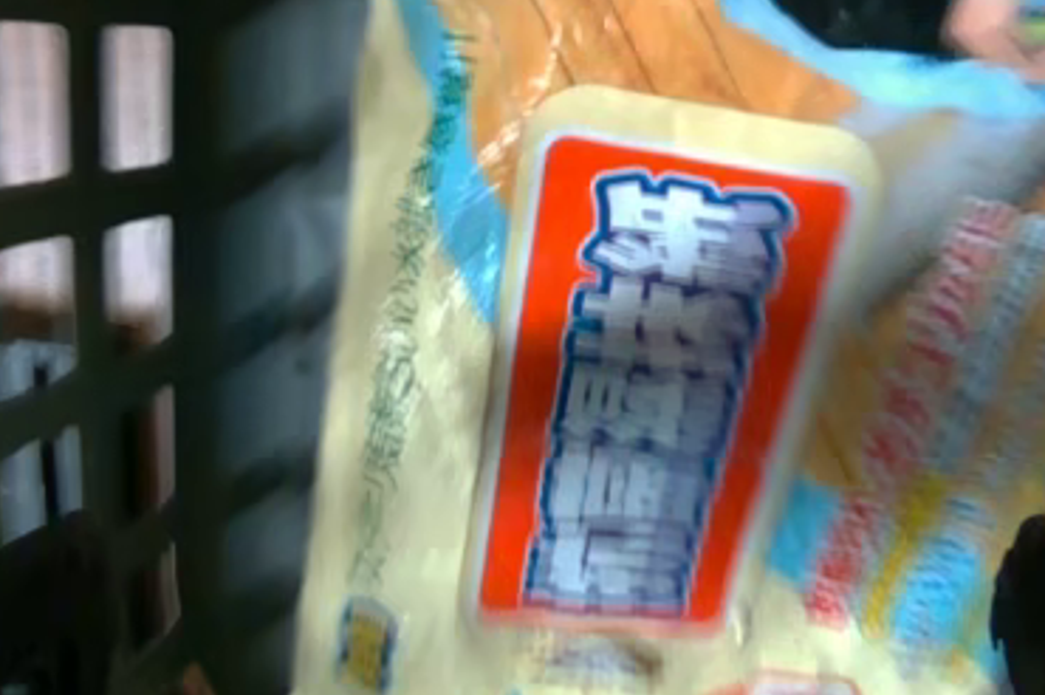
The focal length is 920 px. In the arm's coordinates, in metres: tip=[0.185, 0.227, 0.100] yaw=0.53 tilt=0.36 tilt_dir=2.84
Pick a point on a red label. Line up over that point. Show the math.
Red label: pixel (662, 331)
Going straight down, the gripper lands at: (621, 406)
Gap right in the picture ≈ 0.006 m
Gap up in the picture ≈ 0.013 m
Picture right, in the arm's axes = (cos(yaw), sin(yaw)) = (cos(0.53), sin(0.53)) = (0.863, 0.506)
Picture up, in the arm's axes = (-sin(yaw), cos(yaw)) = (-0.506, 0.863)
Move = gap right × picture right + gap up × picture up = 0.006 × (0.863, 0.506) + 0.013 × (-0.506, 0.863) = (-0.001, 0.014) m
Target = tip + move = (0.185, 0.227) + (-0.001, 0.014) = (0.184, 0.241) m
Length of the move = √((-0.001)² + 0.014²) = 0.014 m
Lined up already (within 0.02 m)? 0.014 < 0.02, so yes
